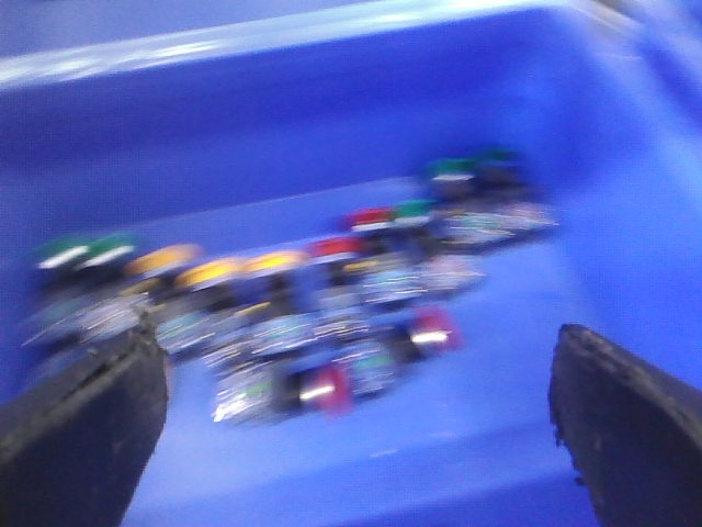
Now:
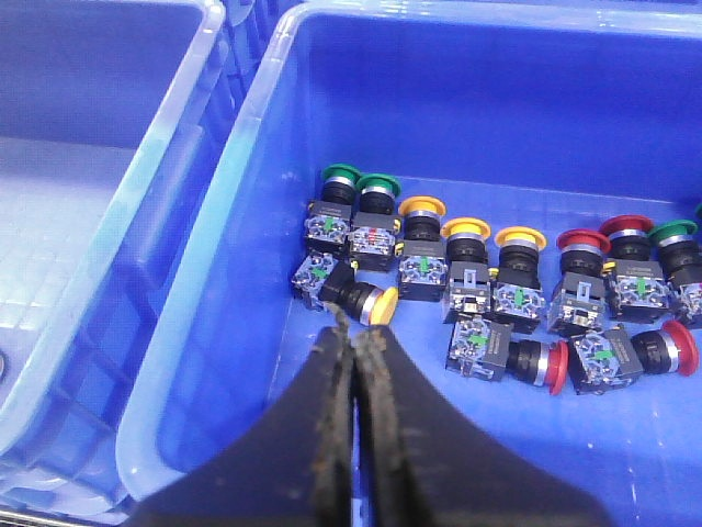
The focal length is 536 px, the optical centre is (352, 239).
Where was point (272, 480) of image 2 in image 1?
on the gripper
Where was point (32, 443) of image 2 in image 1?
out of view
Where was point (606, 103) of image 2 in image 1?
[300, 112]
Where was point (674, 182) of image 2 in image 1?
[398, 161]
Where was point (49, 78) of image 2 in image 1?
out of view
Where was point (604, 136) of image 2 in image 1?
[315, 140]
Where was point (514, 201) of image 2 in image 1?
[260, 218]
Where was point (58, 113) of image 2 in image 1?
out of view
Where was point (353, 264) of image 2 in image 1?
hidden
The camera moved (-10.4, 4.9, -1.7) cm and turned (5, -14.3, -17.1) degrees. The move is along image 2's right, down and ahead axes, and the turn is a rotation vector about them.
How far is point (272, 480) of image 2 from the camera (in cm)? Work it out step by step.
Same point in image 1: it moves with the camera, so can't triangulate
Depth by eye: about 6.0 cm
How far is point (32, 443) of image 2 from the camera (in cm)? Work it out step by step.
Same point in image 1: out of view, so can't triangulate
Depth by eye: about 22.3 cm
